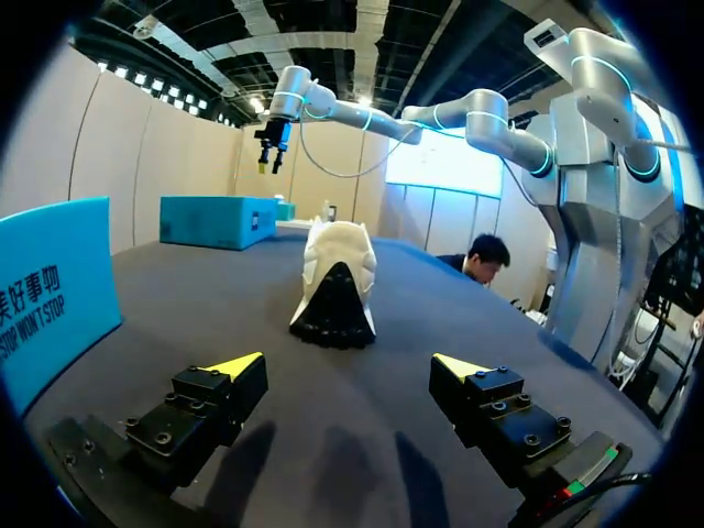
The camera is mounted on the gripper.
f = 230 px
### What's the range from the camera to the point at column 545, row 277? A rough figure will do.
about 2.2 meters

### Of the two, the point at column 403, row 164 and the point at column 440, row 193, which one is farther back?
the point at column 440, row 193

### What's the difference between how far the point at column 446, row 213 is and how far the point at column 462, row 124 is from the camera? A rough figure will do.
about 1.7 meters

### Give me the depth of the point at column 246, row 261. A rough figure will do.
about 0.5 meters

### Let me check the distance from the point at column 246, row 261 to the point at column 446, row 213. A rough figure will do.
about 2.2 meters

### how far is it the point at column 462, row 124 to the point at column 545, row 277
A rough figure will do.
about 2.7 meters

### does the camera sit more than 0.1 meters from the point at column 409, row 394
yes

